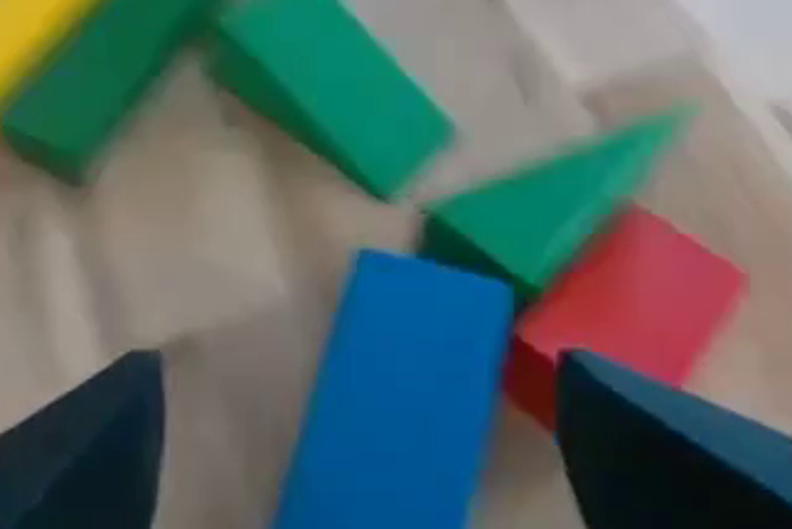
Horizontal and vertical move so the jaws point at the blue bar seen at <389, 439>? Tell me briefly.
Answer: 0.6 centimetres right and 2.1 centimetres down, then it's aligned.
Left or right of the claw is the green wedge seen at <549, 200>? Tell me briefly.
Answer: I'm going with right.
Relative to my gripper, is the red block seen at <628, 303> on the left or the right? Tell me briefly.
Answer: It's right for the red block seen at <628, 303>.
